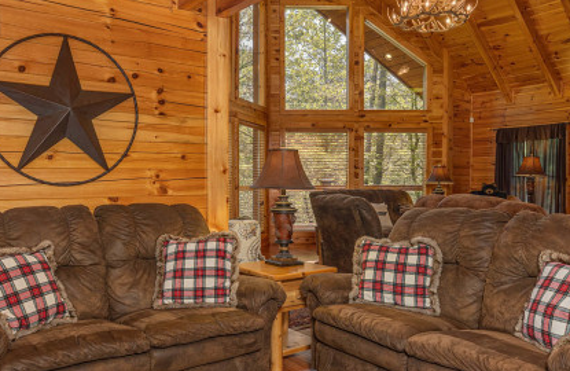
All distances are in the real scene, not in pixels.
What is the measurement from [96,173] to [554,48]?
6.76 metres

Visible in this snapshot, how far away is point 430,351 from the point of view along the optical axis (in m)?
2.51

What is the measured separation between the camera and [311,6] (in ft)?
28.2

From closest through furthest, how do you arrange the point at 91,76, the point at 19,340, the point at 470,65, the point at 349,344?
the point at 19,340 → the point at 349,344 → the point at 91,76 → the point at 470,65

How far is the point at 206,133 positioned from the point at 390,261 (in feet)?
5.71

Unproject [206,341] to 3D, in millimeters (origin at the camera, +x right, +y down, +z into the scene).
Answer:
(-411, 807, 2823)

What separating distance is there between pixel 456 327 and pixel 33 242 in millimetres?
2325

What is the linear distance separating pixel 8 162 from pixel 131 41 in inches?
45.5

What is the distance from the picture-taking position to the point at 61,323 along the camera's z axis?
9.08ft

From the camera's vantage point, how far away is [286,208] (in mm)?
3896

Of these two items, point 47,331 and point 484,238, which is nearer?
point 47,331

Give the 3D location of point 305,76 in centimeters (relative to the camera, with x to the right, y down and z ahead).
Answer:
(30, -171, 862)

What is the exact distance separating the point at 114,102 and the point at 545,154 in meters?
6.88

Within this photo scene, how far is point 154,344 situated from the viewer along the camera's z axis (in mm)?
2650

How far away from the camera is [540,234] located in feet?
9.43

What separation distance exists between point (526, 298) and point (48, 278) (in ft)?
7.95

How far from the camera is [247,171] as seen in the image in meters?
7.93

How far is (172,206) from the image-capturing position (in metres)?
3.60

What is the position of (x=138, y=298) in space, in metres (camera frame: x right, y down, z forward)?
(-0.87, 0.66, 3.17)

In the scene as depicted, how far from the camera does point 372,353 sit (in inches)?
111

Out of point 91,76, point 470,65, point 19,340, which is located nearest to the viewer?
point 19,340

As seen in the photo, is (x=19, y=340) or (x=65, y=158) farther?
(x=65, y=158)
